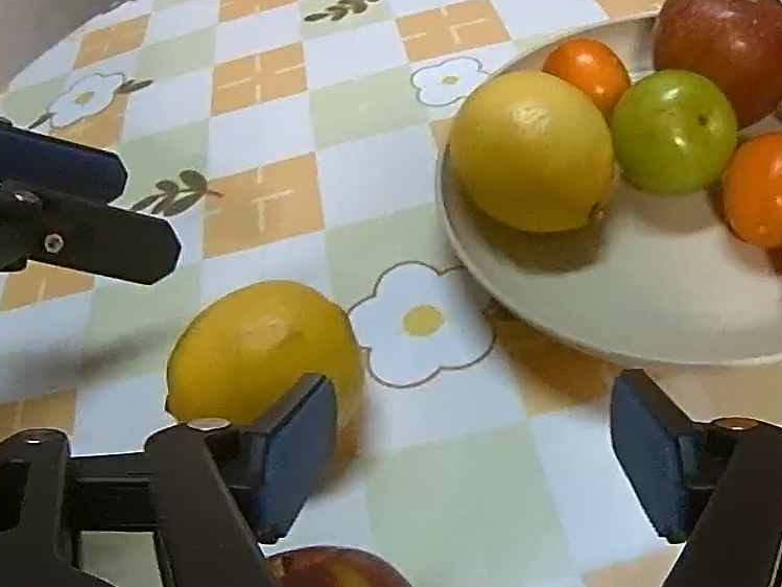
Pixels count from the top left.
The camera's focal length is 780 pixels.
| the lemon at pixel (529,146) measured width | 58 mm |
| the beige plate at pixel (657,283) camera depth | 265 mm |
| line length the beige plate at pixel (657,283) to the lemon at pixel (529,146) | 65 mm |
| the lemon at pixel (529,146) z distance from camera | 261 mm |
